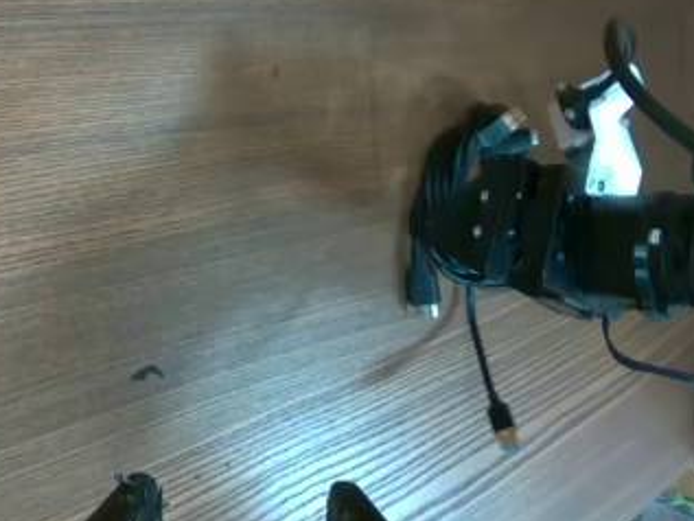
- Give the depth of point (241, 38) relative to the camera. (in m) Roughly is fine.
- 0.39 meters, roughly.
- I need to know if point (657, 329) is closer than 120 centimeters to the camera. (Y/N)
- Y
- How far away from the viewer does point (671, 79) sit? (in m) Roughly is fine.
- Looks like 0.73 meters.
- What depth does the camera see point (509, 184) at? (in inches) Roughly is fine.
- Its depth is about 16 inches.
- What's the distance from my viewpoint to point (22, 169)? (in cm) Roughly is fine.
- About 31 centimeters from the camera.
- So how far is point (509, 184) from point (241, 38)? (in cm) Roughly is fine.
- Estimated: 17 centimeters.
